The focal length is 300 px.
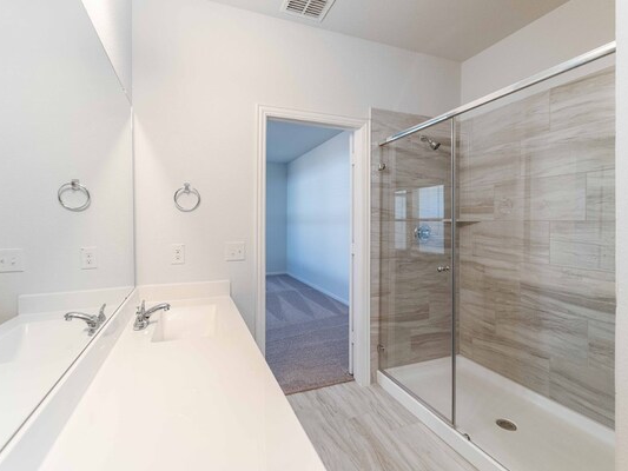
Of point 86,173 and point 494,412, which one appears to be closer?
point 86,173

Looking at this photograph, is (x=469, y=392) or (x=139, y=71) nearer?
(x=139, y=71)

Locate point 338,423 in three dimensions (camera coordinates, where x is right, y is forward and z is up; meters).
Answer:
(0.15, 1.86, -1.18)

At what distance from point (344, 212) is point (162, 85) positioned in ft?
10.1

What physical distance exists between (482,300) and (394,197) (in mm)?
1090

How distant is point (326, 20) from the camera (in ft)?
6.68

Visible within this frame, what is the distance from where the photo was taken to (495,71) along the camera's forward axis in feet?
7.89

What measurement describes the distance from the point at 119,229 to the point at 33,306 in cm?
73

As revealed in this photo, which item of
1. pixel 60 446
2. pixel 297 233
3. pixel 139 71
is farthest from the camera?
pixel 297 233

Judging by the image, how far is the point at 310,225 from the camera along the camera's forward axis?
5.62 meters

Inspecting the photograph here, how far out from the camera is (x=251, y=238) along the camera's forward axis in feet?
6.41

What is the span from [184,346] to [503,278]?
2.24m

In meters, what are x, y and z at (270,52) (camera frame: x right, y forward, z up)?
(-0.30, 1.98, 1.23)

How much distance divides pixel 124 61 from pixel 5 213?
1.27m

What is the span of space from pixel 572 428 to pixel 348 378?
1373mm

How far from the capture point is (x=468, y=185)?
2448 mm

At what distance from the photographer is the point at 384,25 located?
210 cm

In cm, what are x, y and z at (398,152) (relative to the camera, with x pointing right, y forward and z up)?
(66, 235, 65)

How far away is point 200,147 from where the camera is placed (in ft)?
5.94

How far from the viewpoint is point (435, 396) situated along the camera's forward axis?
2.06 metres

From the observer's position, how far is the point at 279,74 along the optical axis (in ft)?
6.58

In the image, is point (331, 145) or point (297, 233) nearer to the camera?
point (331, 145)

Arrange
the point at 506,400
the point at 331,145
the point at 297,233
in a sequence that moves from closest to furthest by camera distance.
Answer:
the point at 506,400
the point at 331,145
the point at 297,233
